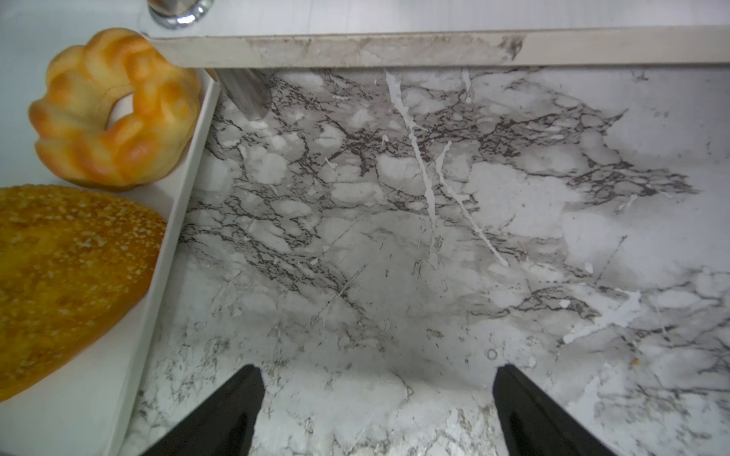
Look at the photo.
Gripper needs to face the tray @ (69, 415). What's the shift across and up/down?

17.0 centimeters left and 6.2 centimeters down.

Looking down the gripper's axis, how far ahead of the tips is the tray?

Close to 2.2 centimeters.

